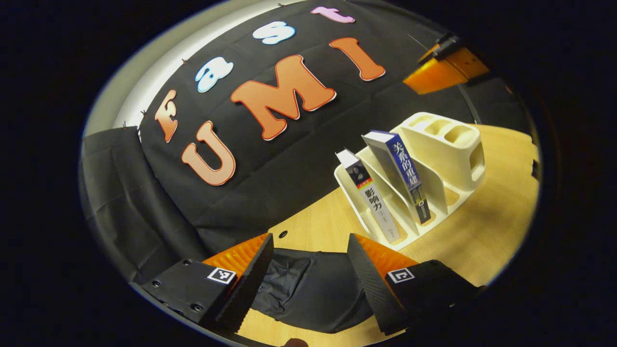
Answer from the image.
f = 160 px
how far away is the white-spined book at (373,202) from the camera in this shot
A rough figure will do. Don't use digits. two hundred fifty-three millimetres
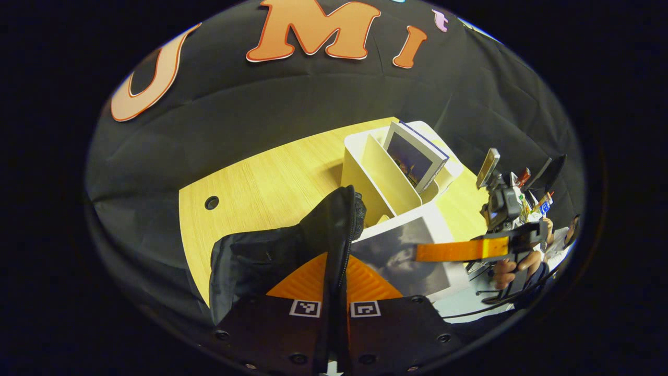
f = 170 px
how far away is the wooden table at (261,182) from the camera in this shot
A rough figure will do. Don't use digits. four hundred eighty-seven millimetres
